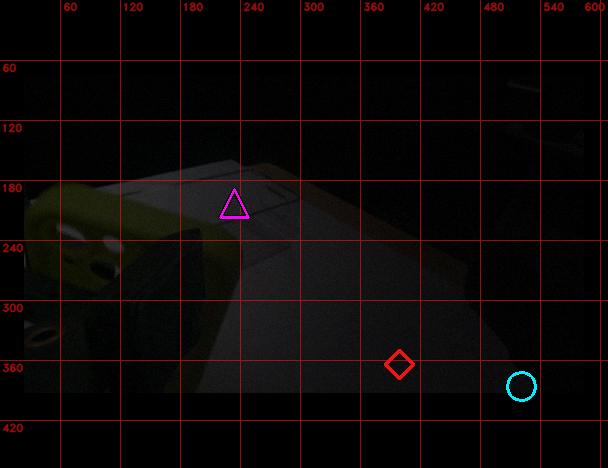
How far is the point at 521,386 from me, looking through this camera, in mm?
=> About 317 mm
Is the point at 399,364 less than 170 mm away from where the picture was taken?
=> No
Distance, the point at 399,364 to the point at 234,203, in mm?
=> About 321 mm
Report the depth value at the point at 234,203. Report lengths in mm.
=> About 507 mm
